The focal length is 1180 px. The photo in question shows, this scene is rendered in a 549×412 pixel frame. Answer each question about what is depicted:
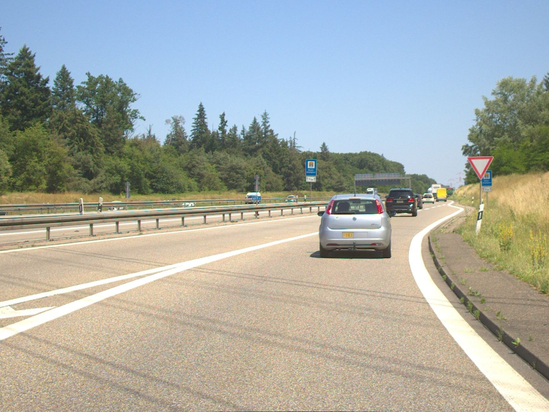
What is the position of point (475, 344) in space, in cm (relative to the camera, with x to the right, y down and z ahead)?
(206, 141, 1203)

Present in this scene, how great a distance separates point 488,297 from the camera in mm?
15976

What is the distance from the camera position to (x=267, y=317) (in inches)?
564

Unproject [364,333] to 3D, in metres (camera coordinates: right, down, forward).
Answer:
(0.99, 1.39, 12.86)

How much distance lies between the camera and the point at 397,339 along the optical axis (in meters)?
12.4

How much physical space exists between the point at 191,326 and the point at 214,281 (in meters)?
6.75

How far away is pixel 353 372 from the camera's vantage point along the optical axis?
1010cm

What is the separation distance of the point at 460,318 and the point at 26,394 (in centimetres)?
714

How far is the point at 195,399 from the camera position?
28.0 feet

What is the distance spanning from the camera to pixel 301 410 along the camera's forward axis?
8.30m

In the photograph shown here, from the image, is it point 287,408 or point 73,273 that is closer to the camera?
point 287,408

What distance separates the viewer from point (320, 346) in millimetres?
11720

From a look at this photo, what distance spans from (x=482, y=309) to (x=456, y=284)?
4.70 m

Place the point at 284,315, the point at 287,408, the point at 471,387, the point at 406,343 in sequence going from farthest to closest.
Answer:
the point at 284,315, the point at 406,343, the point at 471,387, the point at 287,408

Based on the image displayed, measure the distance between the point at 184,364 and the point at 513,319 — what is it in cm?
448

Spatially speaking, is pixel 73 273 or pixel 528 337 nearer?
pixel 528 337

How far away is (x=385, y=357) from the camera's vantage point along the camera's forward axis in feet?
36.0

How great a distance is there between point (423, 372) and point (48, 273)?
41.3ft

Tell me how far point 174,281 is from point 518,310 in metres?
7.26

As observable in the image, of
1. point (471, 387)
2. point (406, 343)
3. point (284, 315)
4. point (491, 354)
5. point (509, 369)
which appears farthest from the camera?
point (284, 315)

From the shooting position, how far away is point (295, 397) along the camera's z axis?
28.7ft

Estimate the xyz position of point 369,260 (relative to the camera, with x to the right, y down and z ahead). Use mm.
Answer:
(2103, 1201, 26045)

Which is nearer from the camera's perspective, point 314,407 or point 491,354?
point 314,407
